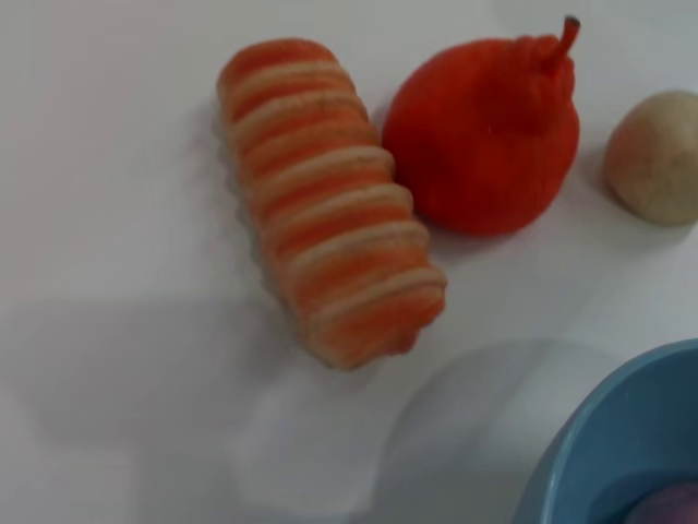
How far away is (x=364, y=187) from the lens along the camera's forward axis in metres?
0.249

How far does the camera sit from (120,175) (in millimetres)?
280

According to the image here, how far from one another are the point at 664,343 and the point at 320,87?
180 mm

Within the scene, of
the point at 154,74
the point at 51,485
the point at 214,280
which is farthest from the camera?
the point at 154,74

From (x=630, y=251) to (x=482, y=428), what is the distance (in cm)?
11.3

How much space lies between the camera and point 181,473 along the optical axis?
23.2 cm

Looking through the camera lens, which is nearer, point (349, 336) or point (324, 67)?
point (349, 336)

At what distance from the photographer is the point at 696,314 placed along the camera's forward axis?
0.292 m

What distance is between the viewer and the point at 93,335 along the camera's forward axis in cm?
24.9

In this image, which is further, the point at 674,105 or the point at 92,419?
the point at 674,105

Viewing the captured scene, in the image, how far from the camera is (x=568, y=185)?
31.3 centimetres

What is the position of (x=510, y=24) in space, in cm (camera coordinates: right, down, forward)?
(8.9, -12.7, 35.4)

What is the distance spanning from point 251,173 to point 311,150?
0.026m

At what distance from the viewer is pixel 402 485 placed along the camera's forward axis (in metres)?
0.241

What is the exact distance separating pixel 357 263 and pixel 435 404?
2.59 inches

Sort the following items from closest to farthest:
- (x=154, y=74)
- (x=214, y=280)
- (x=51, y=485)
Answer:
1. (x=51, y=485)
2. (x=214, y=280)
3. (x=154, y=74)

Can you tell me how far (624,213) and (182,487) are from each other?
0.226 metres

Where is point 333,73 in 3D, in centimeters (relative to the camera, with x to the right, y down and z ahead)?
(-0.4, -7.8, 27.3)

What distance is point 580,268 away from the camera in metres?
0.294

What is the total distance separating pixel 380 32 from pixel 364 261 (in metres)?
0.156

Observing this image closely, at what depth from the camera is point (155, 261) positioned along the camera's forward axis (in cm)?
26.5

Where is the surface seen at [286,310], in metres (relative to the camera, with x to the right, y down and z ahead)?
(-0.022, 0.018, 0.264)

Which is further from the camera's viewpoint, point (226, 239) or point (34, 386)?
point (226, 239)
